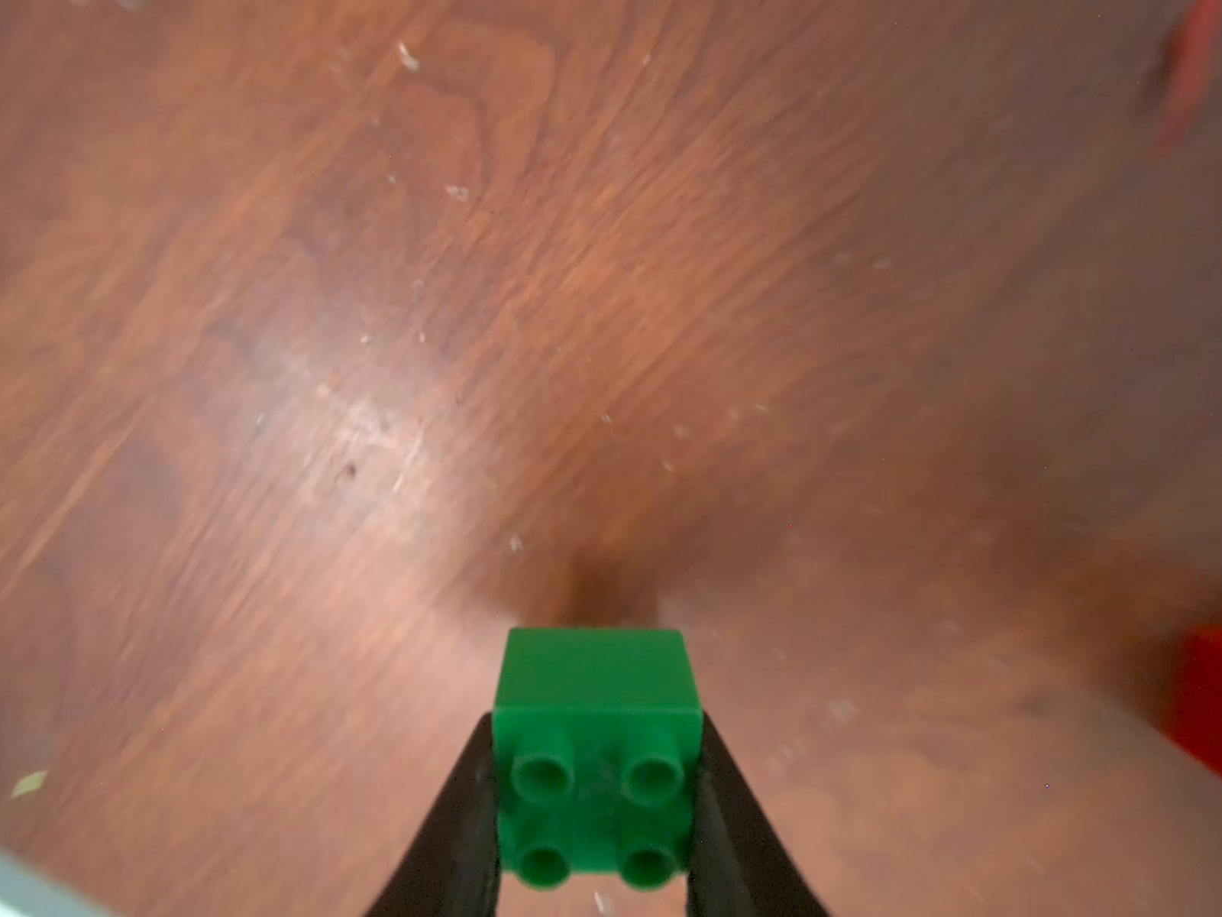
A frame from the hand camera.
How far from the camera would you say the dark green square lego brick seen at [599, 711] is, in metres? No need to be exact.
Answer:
0.08
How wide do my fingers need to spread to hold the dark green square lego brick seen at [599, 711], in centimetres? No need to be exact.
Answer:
3
